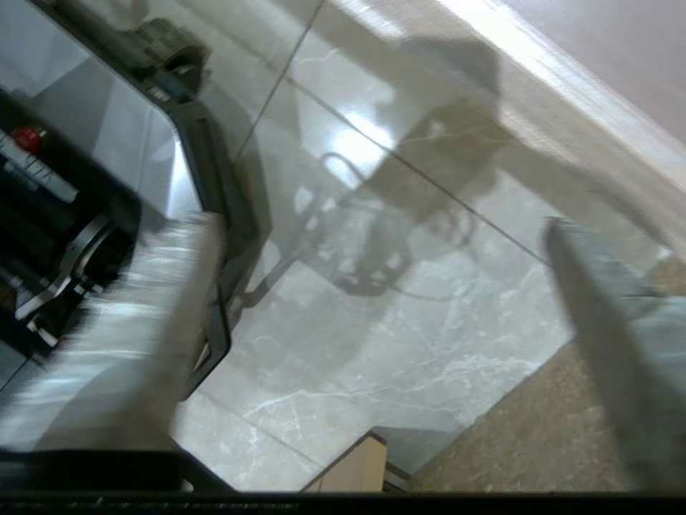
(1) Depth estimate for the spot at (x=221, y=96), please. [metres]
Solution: 0.658
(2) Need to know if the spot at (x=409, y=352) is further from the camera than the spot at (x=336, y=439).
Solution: no
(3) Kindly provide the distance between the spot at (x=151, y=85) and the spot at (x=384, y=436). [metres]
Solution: 0.702
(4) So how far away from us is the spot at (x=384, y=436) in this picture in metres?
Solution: 0.859
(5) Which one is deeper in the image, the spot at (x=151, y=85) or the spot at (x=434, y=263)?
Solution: spot at (x=434, y=263)
